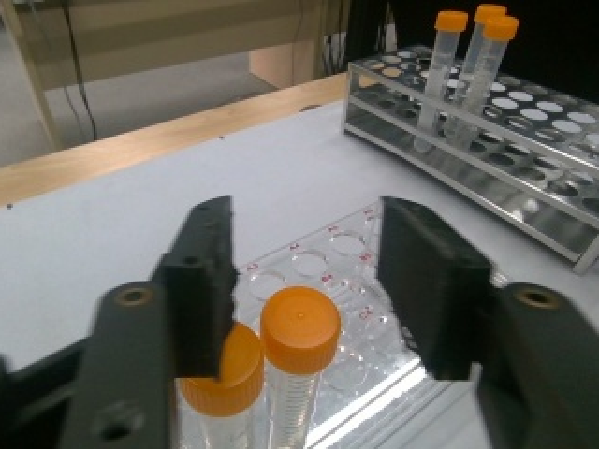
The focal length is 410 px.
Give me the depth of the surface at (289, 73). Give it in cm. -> 197.3
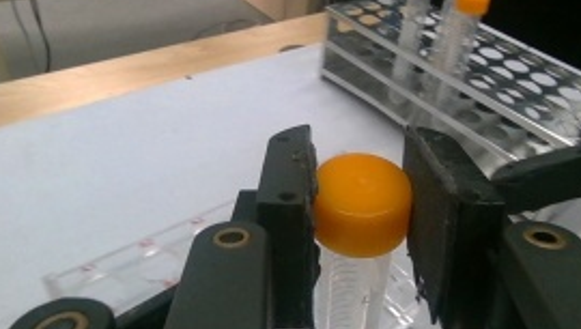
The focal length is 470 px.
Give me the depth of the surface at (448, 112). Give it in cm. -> 34.9
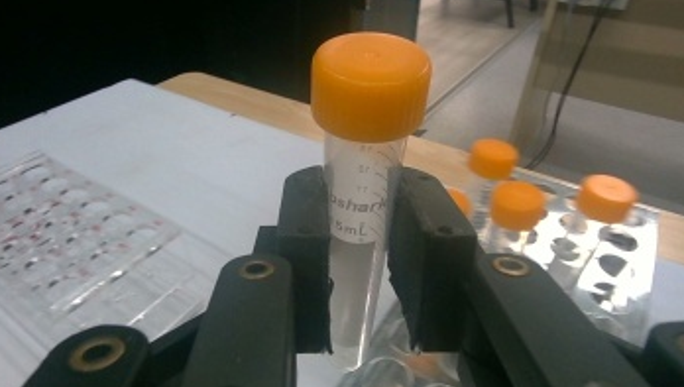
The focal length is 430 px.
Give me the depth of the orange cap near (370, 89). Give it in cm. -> 6.7
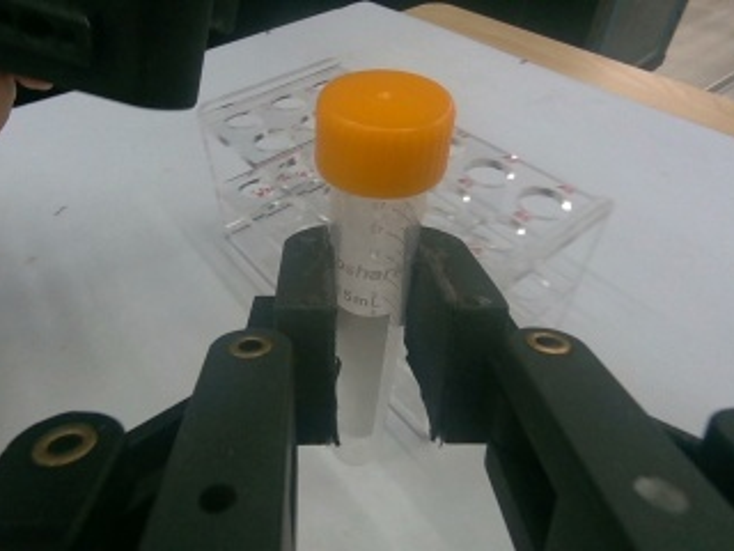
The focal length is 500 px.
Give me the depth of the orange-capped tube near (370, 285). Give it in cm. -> 9.0
